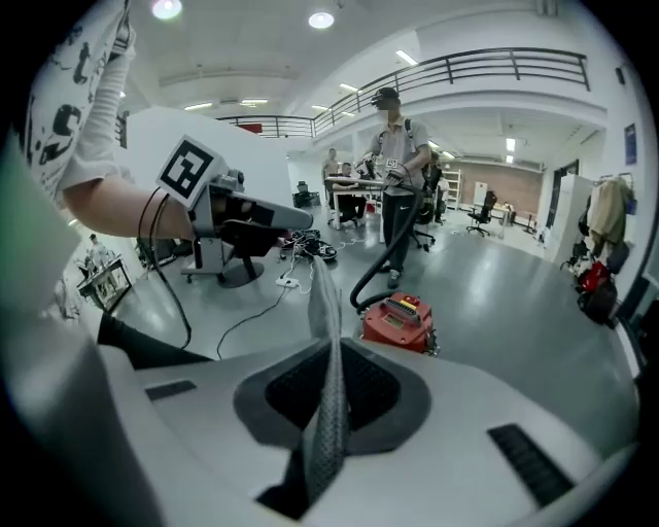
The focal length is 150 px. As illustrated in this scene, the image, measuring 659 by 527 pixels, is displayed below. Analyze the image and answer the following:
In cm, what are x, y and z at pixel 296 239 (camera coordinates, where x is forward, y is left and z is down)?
(241.2, 61.8, -35.5)

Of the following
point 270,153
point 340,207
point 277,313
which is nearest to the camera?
point 277,313

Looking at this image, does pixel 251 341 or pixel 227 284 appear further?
pixel 227 284

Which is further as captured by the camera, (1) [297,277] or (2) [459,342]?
(1) [297,277]

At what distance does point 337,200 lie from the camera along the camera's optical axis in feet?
9.629

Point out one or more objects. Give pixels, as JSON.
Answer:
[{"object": "standing person", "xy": [401, 154]}]

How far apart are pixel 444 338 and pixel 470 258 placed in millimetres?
1520

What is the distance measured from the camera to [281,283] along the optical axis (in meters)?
1.498

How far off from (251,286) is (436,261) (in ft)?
6.983

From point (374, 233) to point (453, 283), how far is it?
175.6 centimetres

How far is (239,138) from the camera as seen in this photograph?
2860 millimetres

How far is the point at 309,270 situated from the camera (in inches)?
68.42

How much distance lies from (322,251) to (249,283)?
2.989 feet

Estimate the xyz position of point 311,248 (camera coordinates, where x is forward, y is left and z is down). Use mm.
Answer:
(1908, 291, -162)

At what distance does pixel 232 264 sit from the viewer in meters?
2.020

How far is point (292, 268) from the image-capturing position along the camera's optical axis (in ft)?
5.914

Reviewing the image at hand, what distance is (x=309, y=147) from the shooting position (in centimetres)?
569.7

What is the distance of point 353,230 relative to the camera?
10.106 feet
